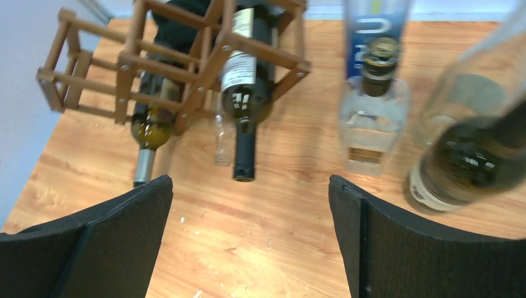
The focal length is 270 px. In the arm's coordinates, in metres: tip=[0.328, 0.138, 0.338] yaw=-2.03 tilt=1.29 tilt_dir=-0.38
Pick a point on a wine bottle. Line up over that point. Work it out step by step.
Wine bottle: at (247, 80)
Going straight down, the gripper lands at: (313, 235)
Offset right in the picture ≈ -0.048 m
Offset up in the picture ≈ 0.172 m
Picture right, in the arm's axes = (cos(yaw), sin(yaw)) = (cos(-2.03), sin(-2.03)) = (-0.443, -0.896)
Picture up, in the arm's axes = (-sin(yaw), cos(yaw)) = (0.896, -0.443)
Move = offset right * picture right + offset up * picture up = -0.048 * (-0.443, -0.896) + 0.172 * (0.896, -0.443) = (0.175, -0.033) m
Goal = tip + move = (0.328, 0.138) + (0.175, -0.033) = (0.503, 0.105) m
Length of the move = sqrt(0.175^2 + (-0.033)^2) = 0.178 m
Lined up before moving (within 0.02 m)? 0.178 >= 0.02, so no
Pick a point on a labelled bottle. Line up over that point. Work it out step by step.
Labelled bottle: at (375, 99)
Going straight down, the gripper lands at: (313, 235)
Offset right in the picture ≈ 0.090 m
Offset up in the picture ≈ 0.098 m
Picture right, in the arm's axes = (cos(yaw), sin(yaw)) = (cos(-2.03), sin(-2.03)) = (-0.443, -0.896)
Picture up, in the arm's axes = (-sin(yaw), cos(yaw)) = (0.896, -0.443)
Move = offset right * picture right + offset up * picture up = 0.090 * (-0.443, -0.896) + 0.098 * (0.896, -0.443) = (0.048, -0.124) m
Goal = tip + move = (0.328, 0.138) + (0.048, -0.124) = (0.376, 0.014) m
Length of the move = sqrt(0.048^2 + (-0.124)^2) = 0.133 m
Lined up before moving (within 0.02 m)? 0.133 >= 0.02, so no
